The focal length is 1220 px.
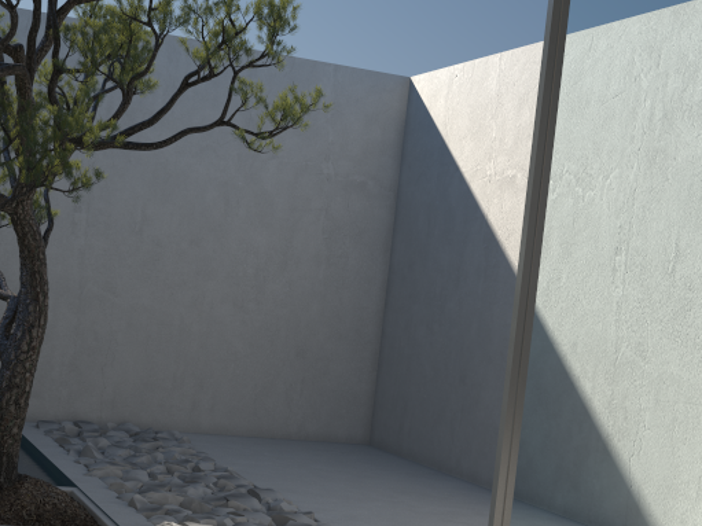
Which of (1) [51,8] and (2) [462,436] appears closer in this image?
(1) [51,8]

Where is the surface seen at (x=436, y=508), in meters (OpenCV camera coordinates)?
(0.45, 1.32, 6.56)

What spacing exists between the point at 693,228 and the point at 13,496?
10.6 feet

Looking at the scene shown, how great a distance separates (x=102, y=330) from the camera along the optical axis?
8241mm

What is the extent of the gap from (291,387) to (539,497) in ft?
20.1

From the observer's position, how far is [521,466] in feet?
9.02

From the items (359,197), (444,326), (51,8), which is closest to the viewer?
(51,8)

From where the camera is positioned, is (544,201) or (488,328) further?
(488,328)

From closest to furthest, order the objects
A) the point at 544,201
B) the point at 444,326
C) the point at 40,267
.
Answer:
1. the point at 544,201
2. the point at 40,267
3. the point at 444,326

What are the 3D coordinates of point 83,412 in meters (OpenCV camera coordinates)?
(-1.84, 1.03, 8.19)

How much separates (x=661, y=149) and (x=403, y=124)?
20.8 ft

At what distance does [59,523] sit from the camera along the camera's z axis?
500cm

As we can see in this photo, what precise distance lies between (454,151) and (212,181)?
1.69 meters

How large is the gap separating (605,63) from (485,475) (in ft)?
16.8

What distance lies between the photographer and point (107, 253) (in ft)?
27.1

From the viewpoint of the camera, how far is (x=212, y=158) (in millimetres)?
8554

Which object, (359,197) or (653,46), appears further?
(359,197)

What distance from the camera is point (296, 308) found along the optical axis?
8.84 meters

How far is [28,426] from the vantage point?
25.6 ft

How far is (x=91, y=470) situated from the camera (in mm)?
6344

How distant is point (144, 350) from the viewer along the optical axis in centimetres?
837

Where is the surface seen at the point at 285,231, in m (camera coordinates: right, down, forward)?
(-0.48, -0.23, 8.79)

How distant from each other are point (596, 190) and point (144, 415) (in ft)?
19.8
